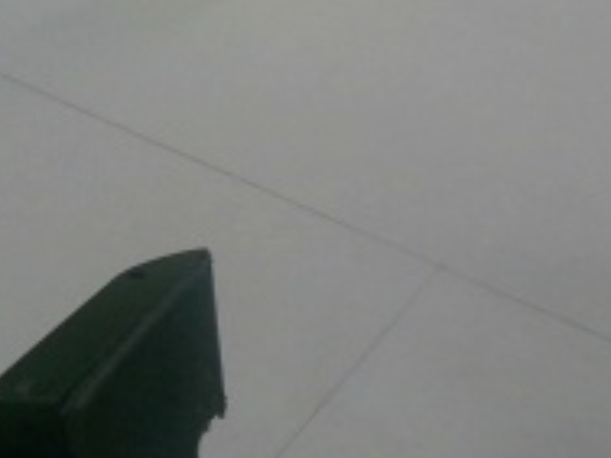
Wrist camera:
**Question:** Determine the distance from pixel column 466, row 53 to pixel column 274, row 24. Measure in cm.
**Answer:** 8.4 cm

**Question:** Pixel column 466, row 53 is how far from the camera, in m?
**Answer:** 0.249 m

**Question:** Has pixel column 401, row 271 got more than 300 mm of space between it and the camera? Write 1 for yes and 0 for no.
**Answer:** 0

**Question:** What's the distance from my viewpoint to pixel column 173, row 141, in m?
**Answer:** 0.250 m

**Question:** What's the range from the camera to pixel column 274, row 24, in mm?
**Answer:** 293 mm

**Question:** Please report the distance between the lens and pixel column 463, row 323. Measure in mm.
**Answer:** 167 mm

